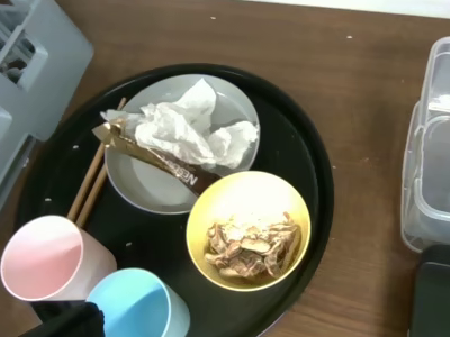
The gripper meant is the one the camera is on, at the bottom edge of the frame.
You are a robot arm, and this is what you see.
> how far forward must the claw go to be level with the blue cup located at (145, 310)
Approx. 20.4 centimeters.
> Lateral offset, tool tip to the small yellow bowl located at (250, 192)?
Something like 2.9 centimeters to the left.
> Tell me which way, left or right, the TCP should go for the white napkin located at (170, 127).
Looks like left.
> What forward distance along the gripper's pointing direction separates the fingertips from the round black tray located at (142, 236)?
27.9 centimeters from the fingertips.
> How far do I need to slide sideways to line up with the round black tray located at (142, 236)?
Roughly 15.2 centimeters to the left.
> Given the gripper's current pointing direction, how far ahead of the fingertips is the white napkin located at (170, 127)?
Close to 31.0 centimeters.
> Should the TCP slide left or right to align with the blue cup located at (145, 310)?
Left, I think.
> Quick check: fingertips to the small yellow bowl located at (250, 192), along the approach axis, how far?
The small yellow bowl located at (250, 192): 27.7 centimeters.
